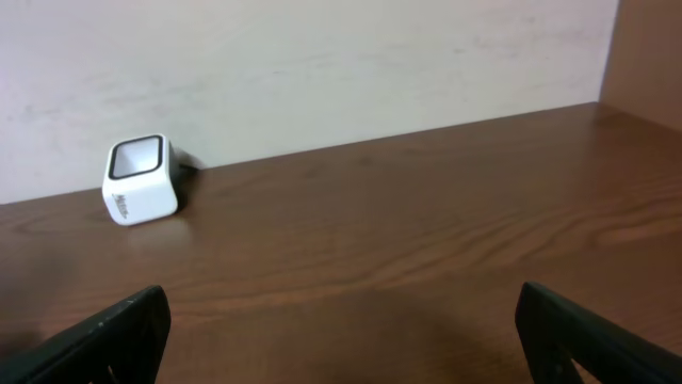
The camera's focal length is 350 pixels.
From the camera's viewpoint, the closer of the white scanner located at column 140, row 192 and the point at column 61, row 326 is the point at column 61, row 326.
